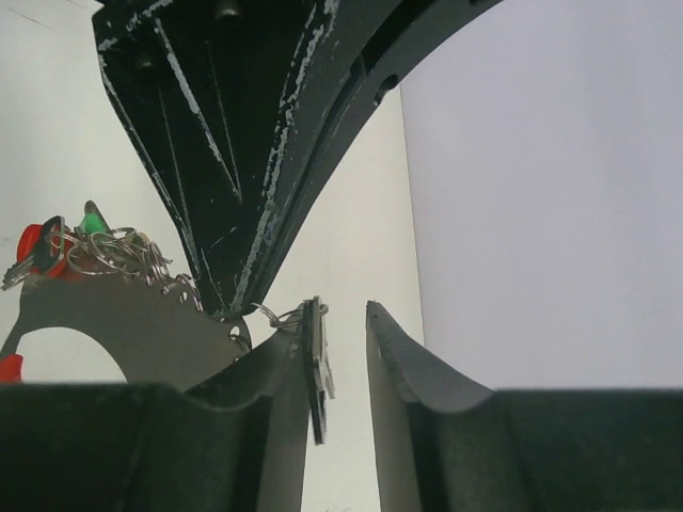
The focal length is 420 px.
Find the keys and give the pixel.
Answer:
(62, 248)

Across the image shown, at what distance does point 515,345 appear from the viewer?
69.5cm

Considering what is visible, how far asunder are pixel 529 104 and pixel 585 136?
117mm

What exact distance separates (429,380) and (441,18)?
0.09 meters

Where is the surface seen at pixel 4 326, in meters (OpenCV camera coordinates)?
(-0.287, 0.056, 0.349)

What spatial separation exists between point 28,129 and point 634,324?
0.77m

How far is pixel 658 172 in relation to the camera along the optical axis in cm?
58.2

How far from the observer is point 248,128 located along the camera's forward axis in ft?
0.35

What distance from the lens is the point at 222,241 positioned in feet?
0.39

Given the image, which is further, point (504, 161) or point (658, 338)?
point (504, 161)

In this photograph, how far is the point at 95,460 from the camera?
0.100 feet

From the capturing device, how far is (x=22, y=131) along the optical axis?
38.4 cm

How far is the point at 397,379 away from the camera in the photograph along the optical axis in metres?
0.08

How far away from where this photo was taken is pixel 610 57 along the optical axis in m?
0.64

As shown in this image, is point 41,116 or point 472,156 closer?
point 41,116

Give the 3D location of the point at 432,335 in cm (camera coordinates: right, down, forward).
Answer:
(17.4, 14.3, 80.4)

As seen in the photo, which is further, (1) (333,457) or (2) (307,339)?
(1) (333,457)

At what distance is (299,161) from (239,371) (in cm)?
5.6
